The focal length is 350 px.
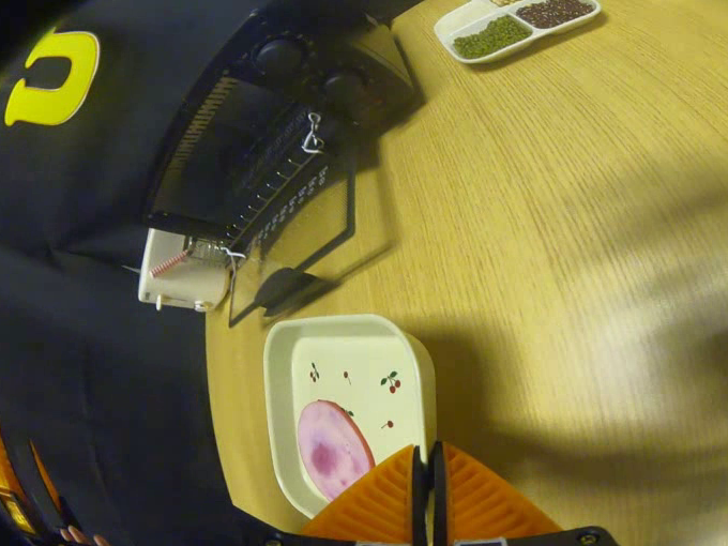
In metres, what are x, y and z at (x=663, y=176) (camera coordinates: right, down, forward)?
(0.149, -0.064, 0.121)

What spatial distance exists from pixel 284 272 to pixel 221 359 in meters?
0.374

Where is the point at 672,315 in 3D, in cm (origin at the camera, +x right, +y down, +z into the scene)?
(13.9, 1.8, 10.8)

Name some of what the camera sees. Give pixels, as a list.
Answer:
- electric oven (249, 161)

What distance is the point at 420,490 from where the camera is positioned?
0.309ft

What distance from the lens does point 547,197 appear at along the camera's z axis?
0.572ft

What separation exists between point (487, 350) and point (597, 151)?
5.92 inches

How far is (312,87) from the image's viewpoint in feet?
0.805

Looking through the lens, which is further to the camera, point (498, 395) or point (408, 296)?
point (408, 296)

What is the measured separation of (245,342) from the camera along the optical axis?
0.464 meters

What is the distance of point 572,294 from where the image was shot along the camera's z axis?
0.152 m

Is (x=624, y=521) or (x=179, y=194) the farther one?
(x=179, y=194)

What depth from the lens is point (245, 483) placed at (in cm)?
44.0

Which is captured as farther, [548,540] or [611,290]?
[611,290]

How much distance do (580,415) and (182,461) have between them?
2.816 feet

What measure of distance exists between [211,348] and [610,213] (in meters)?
0.677

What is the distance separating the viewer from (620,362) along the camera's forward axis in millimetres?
124

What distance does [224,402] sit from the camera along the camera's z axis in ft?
1.729
